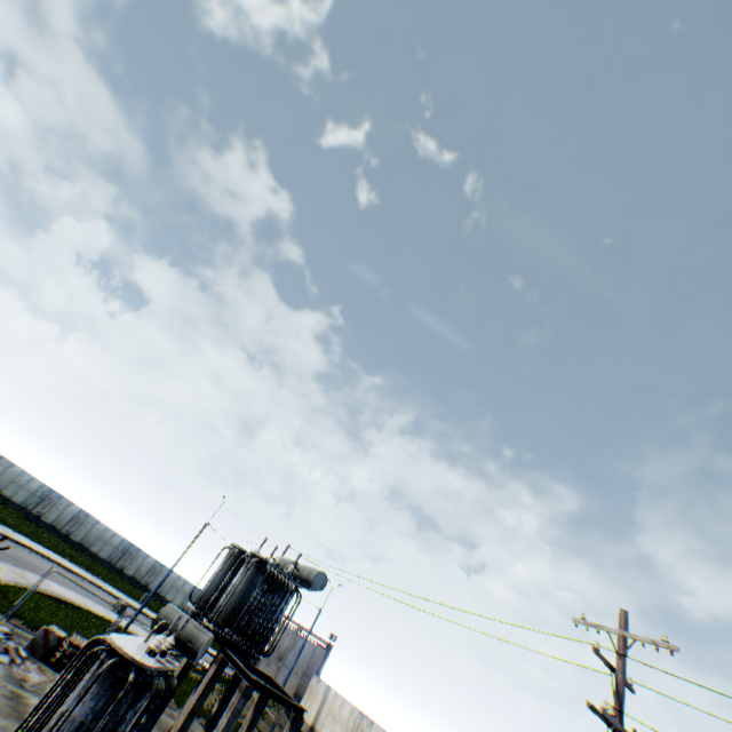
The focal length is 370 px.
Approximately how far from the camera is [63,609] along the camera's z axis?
737 inches

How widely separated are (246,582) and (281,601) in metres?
1.61

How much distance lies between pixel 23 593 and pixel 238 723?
1350 cm

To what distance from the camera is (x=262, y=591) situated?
14.4 m

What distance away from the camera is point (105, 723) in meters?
8.20

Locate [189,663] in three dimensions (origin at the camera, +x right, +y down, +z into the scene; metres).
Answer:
(-6.45, 10.88, 13.37)

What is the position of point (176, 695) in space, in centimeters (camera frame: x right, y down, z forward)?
(-962, 1678, 1861)

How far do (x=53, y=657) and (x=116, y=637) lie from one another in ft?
31.9

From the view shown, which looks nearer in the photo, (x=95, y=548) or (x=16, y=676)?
(x=16, y=676)

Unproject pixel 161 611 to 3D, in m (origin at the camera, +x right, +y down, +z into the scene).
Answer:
(-6.34, 7.61, 11.36)

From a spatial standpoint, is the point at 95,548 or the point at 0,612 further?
the point at 95,548

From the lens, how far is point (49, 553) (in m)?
31.4

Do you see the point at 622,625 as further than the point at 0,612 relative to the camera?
No

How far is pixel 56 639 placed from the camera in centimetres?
1408

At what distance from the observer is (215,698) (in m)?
22.3

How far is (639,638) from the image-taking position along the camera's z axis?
9094mm

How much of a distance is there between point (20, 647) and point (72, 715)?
8968mm

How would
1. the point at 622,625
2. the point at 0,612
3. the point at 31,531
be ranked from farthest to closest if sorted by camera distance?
the point at 31,531 > the point at 0,612 > the point at 622,625

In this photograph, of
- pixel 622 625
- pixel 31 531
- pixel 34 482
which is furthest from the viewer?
pixel 34 482

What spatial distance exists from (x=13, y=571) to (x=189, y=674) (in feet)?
39.4

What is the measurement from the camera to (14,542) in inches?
1104

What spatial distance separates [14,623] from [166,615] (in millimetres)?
8928

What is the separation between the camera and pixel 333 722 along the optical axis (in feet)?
93.8
